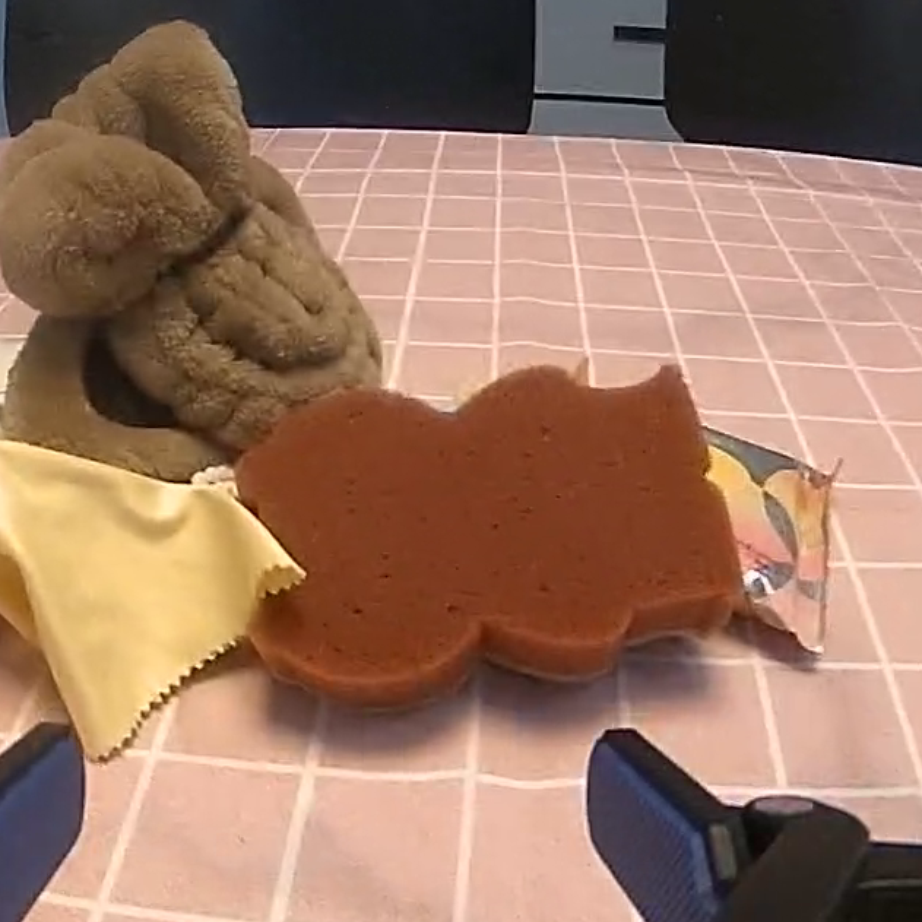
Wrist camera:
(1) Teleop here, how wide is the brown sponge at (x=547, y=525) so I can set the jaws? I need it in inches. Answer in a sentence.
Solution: The brown sponge at (x=547, y=525) is roughly 2.6 in across.
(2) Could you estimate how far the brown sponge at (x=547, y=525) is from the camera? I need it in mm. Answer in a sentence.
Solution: Seen from the camera, the brown sponge at (x=547, y=525) lies at a depth of 257 mm.
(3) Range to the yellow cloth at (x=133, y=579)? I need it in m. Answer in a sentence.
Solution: The distance between the lens and the yellow cloth at (x=133, y=579) is 0.274 m.
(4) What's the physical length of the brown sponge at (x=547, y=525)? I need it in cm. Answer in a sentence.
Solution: At its longest, the brown sponge at (x=547, y=525) measures roughly 10.5 cm.
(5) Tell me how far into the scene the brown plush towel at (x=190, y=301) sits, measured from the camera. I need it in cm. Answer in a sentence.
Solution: The depth of the brown plush towel at (x=190, y=301) is 28.0 cm.
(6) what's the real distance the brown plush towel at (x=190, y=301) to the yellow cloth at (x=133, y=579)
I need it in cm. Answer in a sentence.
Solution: The straight-line distance between the brown plush towel at (x=190, y=301) and the yellow cloth at (x=133, y=579) is 7.3 cm.
